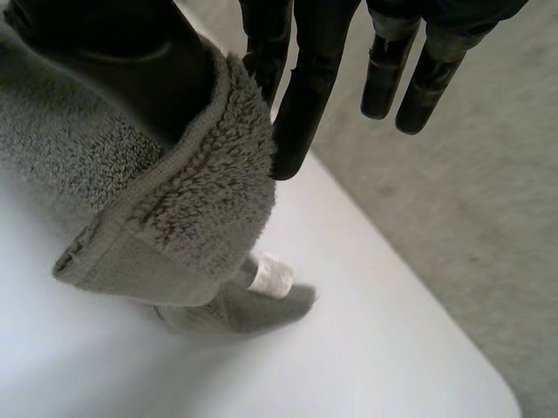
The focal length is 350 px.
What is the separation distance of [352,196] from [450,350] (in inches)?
13.49

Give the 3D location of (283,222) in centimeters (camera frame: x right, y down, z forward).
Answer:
(1.2, 2.6, 54.1)

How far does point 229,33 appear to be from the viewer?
88.0 cm

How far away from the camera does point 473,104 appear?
1.968ft

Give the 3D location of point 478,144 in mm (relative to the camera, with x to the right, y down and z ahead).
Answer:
(359, -109, 605)

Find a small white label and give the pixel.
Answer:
(269, 274)

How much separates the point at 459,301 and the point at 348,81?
1.623 feet

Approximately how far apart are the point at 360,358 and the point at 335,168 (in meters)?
0.426

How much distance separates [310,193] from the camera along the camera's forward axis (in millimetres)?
655

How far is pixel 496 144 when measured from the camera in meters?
0.590

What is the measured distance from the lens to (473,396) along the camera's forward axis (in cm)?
53.5

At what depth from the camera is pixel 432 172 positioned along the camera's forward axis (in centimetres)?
65.4

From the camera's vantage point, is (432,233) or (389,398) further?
(432,233)

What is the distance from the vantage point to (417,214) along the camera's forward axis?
680 mm

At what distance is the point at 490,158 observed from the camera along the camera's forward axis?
0.597 meters

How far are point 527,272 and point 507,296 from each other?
56 mm

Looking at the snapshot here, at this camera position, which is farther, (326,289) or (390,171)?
(390,171)
